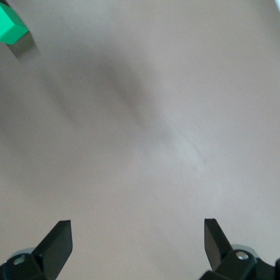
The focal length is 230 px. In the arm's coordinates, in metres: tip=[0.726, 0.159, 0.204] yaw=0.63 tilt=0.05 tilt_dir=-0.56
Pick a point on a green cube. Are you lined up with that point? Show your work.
Green cube: at (1, 22)
Going straight down, the gripper lands at: (142, 158)
Offset right in the picture ≈ -0.173 m
Offset up in the picture ≈ 0.192 m
Picture right, in the arm's axes = (cos(yaw), sin(yaw)) = (cos(0.63), sin(0.63)) = (0.808, 0.589)
Picture up, in the arm's axes = (-sin(yaw), cos(yaw)) = (-0.589, 0.808)
Move = offset right · picture right + offset up · picture up = -0.173 · (0.808, 0.589) + 0.192 · (-0.589, 0.808) = (-0.253, 0.053) m
Target = tip + move = (0.726, 0.159) + (-0.253, 0.053) = (0.473, 0.212) m
Distance to move = √((-0.253)² + 0.053²) = 0.258 m
Lined up (within 0.02 m)? 0.258 ≥ 0.02, so no
